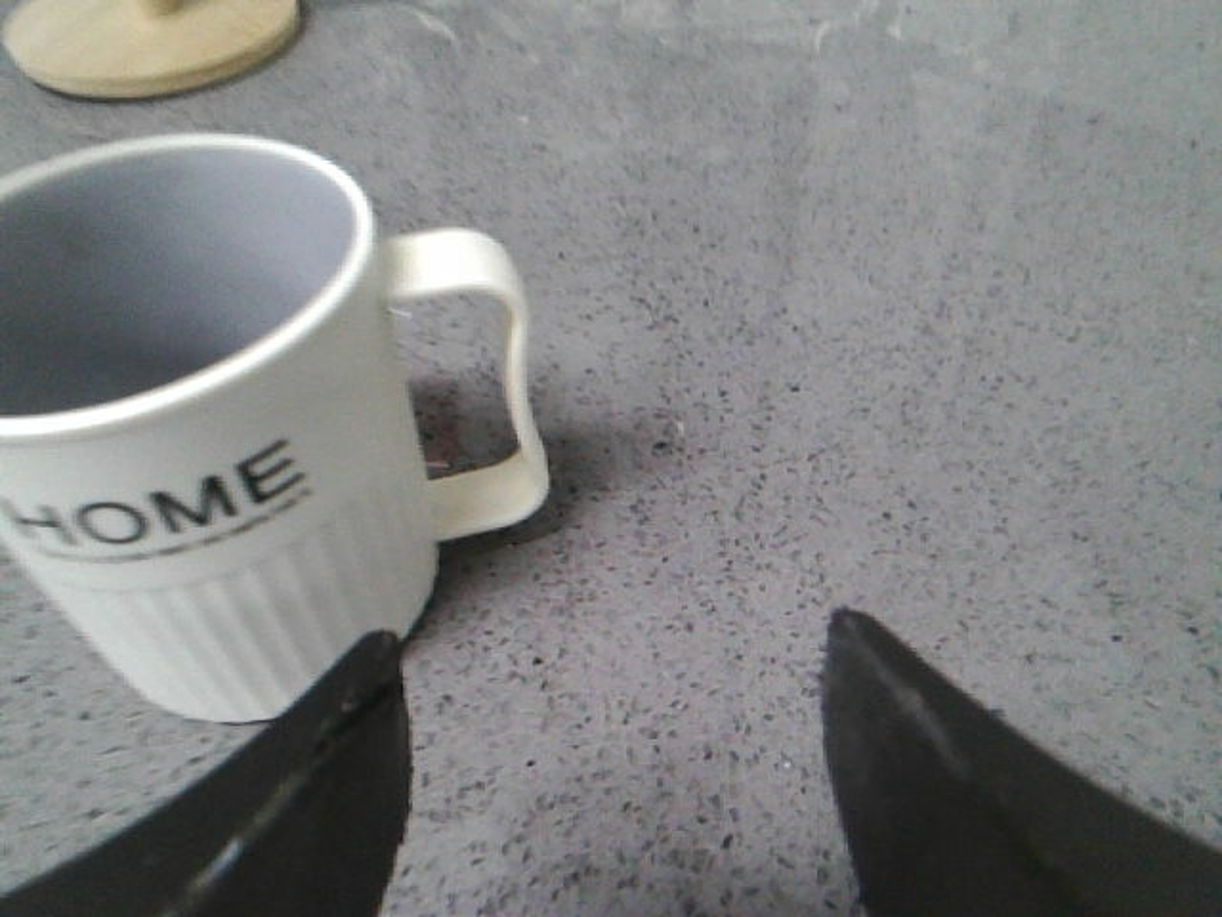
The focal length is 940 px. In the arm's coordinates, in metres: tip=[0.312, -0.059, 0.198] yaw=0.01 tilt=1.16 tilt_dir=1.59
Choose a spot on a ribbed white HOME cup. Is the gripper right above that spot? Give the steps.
Ribbed white HOME cup: pixel (218, 501)
Going straight down, the gripper lands: below the image
Offset right in the image ~ -0.065 m
Offset up in the image ~ 0.041 m
Image right, in the arm's axes = (cos(yaw), sin(yaw)) = (cos(0.01), sin(0.01)) = (1.000, 0.010)
Image up, in the arm's axes = (-sin(yaw), cos(yaw)) = (-0.010, 1.000)
Move = offset right * image right + offset up * image up = -0.065 * (1.000, 0.010) + 0.041 * (-0.010, 1.000) = (-0.065, 0.040) m
Target = tip + move = (0.312, -0.059) + (-0.065, 0.040) = (0.247, -0.019) m
Distance to move = sqrt((-0.065)**2 + 0.040**2) = 0.076 m
Lined up (within 0.02 m)? 0.076 >= 0.02, so no
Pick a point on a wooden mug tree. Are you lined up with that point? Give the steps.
Wooden mug tree: pixel (100, 48)
Going straight down, the gripper lands: below the image
Offset right in the image ~ -0.221 m
Offset up in the image ~ 0.349 m
Image right, in the arm's axes = (cos(yaw), sin(yaw)) = (cos(0.01), sin(0.01)) = (1.000, 0.010)
Image up, in the arm's axes = (-sin(yaw), cos(yaw)) = (-0.010, 1.000)
Move = offset right * image right + offset up * image up = -0.221 * (1.000, 0.010) + 0.349 * (-0.010, 1.000) = (-0.224, 0.347) m
Target = tip + move = (0.312, -0.059) + (-0.224, 0.347) = (0.088, 0.288) m
Distance to move = sqrt((-0.224)**2 + 0.347**2) = 0.413 m
Lined up (within 0.02 m)? 0.413 >= 0.02, so no
